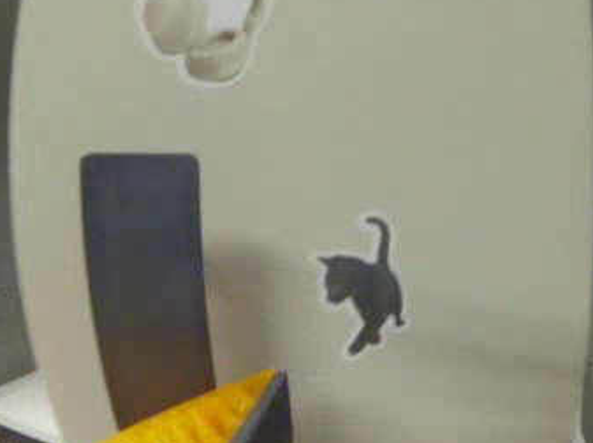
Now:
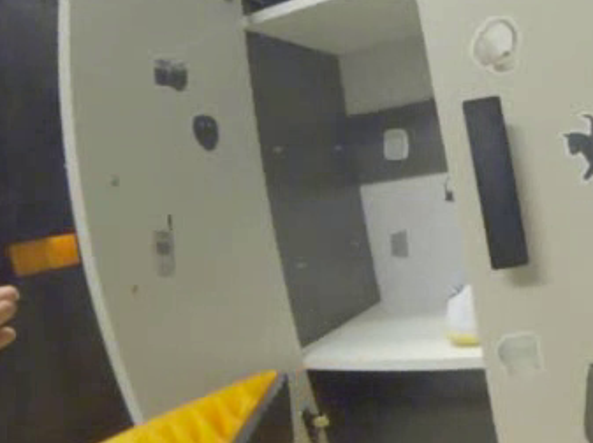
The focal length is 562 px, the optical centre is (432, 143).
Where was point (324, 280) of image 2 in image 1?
[18, 320]
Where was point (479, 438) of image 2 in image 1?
out of view
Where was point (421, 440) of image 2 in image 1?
out of view
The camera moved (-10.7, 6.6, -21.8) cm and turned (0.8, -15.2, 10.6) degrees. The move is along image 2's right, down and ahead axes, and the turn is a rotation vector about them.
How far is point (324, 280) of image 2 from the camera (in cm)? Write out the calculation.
In image 1: (18, 320)
Lens distortion: too large to triangulate
Depth by eye ~ 75.8 cm
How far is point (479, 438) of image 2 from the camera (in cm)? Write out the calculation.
In image 1: out of view, so can't triangulate
Depth by eye ~ 66.1 cm
